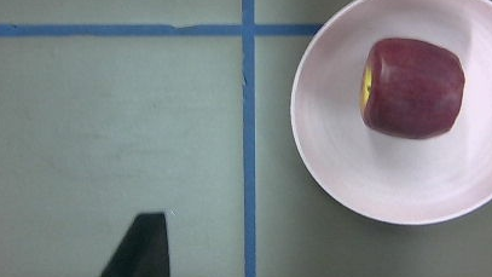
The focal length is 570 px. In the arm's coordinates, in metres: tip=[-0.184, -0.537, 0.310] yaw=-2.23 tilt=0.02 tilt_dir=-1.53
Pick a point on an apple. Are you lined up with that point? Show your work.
Apple: pixel (412, 86)
Spot straight below the gripper: (313, 64)
Offset right in the picture ≈ 0.067 m
Offset up in the picture ≈ -0.006 m
Picture right, in the arm's axes = (cos(yaw), sin(yaw)) = (cos(-2.23), sin(-2.23)) = (-0.612, -0.790)
Picture up, in the arm's axes = (-sin(yaw), cos(yaw)) = (0.790, -0.612)
Move = offset right * picture right + offset up * picture up = 0.067 * (-0.612, -0.790) + (-0.006) * (0.790, -0.612) = (-0.046, -0.049) m
Goal = tip + move = (-0.184, -0.537) + (-0.046, -0.049) = (-0.230, -0.586) m
Length of the move = sqrt((-0.046)^2 + (-0.049)^2) = 0.067 m
Lined up (within 0.02 m)? 0.067 >= 0.02, so no
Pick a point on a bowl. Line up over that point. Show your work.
Bowl: pixel (401, 180)
Spot straight below the gripper: (313, 64)
Offset right in the picture ≈ 0.075 m
Offset up in the picture ≈ -0.103 m
Picture right, in the arm's axes = (cos(yaw), sin(yaw)) = (cos(-2.23), sin(-2.23)) = (-0.612, -0.790)
Picture up, in the arm's axes = (-sin(yaw), cos(yaw)) = (0.790, -0.612)
Move = offset right * picture right + offset up * picture up = 0.075 * (-0.612, -0.790) + (-0.103) * (0.790, -0.612) = (-0.127, 0.004) m
Goal = tip + move = (-0.184, -0.537) + (-0.127, 0.004) = (-0.311, -0.533) m
Length of the move = sqrt((-0.127)^2 + 0.004^2) = 0.127 m
Lined up to begin with (within 0.02 m)? 0.127 >= 0.02, so no
